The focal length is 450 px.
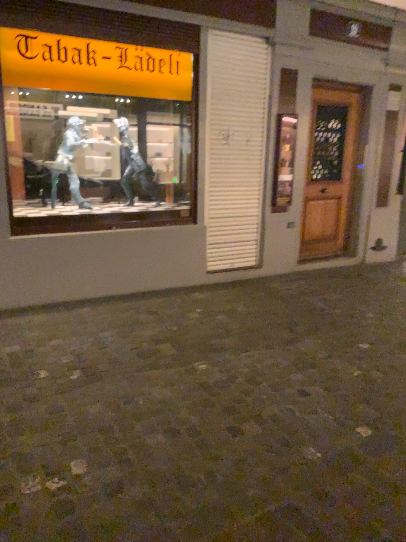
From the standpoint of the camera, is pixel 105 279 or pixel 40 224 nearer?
pixel 40 224

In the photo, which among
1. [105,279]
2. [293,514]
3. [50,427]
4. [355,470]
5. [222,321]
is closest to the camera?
[293,514]

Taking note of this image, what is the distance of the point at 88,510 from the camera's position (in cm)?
188

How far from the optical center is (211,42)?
14.7ft

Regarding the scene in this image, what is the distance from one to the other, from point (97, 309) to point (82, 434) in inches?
72.3

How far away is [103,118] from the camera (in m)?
4.47

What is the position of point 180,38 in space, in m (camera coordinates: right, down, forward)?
(-0.22, -2.19, 4.34)

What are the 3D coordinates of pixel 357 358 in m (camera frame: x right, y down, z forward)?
(1.16, 0.69, 3.37)

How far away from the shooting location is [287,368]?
10.4 ft

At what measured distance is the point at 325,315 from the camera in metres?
4.20

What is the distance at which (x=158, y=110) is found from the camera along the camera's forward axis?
15.2 ft

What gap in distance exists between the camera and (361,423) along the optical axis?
2.55m

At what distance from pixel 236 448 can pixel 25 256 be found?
2.62 m

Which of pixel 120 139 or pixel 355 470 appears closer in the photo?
pixel 355 470

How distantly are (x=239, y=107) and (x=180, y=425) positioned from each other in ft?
11.7

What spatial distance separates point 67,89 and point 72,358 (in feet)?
7.72

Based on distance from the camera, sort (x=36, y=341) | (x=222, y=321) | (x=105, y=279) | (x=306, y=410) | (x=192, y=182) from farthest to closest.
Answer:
(x=192, y=182), (x=105, y=279), (x=222, y=321), (x=36, y=341), (x=306, y=410)

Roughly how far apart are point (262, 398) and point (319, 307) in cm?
187

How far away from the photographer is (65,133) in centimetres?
434

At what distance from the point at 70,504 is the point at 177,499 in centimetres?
46

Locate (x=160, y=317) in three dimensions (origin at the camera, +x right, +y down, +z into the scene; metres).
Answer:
(-0.36, 0.46, 3.95)

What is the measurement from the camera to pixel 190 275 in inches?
192

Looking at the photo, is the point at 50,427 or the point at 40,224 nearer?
the point at 50,427
